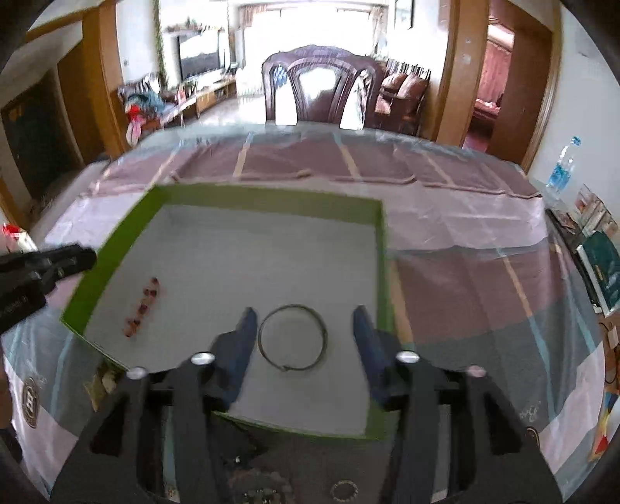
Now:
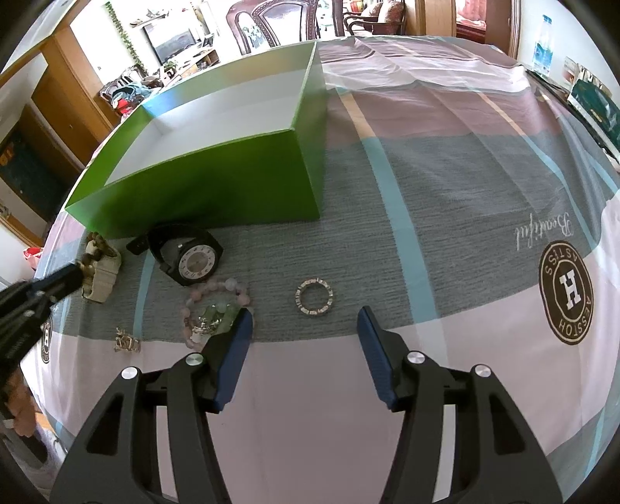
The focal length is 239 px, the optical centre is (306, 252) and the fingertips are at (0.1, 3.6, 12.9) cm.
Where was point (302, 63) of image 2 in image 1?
[359, 218]
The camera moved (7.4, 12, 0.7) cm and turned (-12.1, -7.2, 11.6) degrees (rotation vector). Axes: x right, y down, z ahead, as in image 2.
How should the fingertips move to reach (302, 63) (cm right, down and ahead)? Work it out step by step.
In image 1: (359, 218)
Lens distortion: too large to triangulate
Depth by eye ~ 21.2 cm
Right of the camera ~ -0.5 cm
Down from the camera ~ -21.8 cm
Offset = (right, down, depth) - fingertips = (-0.5, -21.8, 21.2) - (0.1, 3.6, 12.9) = (-0.6, -25.4, 8.3) cm
Would the fingertips close on that exact spot? no
